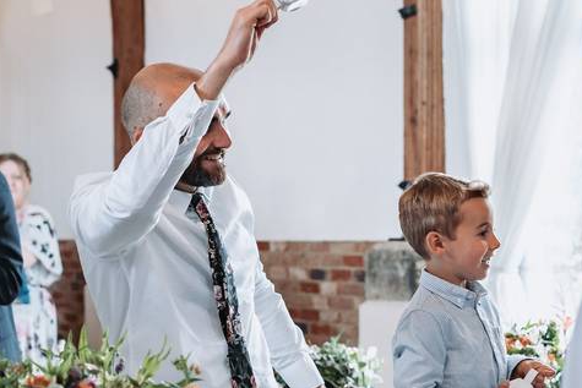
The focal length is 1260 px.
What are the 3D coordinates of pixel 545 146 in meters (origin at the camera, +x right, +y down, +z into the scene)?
(1.09, -0.20, 5.43)

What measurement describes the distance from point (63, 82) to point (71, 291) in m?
1.63

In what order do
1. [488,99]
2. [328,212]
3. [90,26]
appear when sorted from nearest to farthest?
1. [488,99]
2. [328,212]
3. [90,26]

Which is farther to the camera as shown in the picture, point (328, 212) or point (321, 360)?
point (328, 212)

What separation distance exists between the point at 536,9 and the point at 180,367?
3921mm

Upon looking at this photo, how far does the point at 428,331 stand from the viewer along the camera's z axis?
10.9 feet

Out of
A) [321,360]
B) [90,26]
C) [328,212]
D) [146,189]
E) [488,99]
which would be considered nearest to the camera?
[146,189]

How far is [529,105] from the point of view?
18.0 feet

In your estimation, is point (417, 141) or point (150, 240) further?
point (417, 141)

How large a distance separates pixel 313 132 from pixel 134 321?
417 cm

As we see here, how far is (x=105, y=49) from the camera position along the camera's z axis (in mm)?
9088

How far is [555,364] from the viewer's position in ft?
13.5

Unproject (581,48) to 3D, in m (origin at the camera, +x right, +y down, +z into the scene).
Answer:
(1.28, -0.64, 5.62)

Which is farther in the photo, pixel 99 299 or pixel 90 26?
pixel 90 26

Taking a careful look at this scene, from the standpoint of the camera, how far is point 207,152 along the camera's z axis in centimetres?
287

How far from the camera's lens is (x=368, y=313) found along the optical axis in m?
6.08

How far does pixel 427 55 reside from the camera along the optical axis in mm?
6089

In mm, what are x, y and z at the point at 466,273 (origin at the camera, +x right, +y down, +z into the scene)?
(469, 214, 3382)

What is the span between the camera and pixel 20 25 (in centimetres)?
1047

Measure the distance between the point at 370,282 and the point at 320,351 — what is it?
4.77ft

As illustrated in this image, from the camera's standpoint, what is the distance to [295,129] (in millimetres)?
7105

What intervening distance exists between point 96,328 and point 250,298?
6.31 m

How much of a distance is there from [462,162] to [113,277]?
10.5 feet
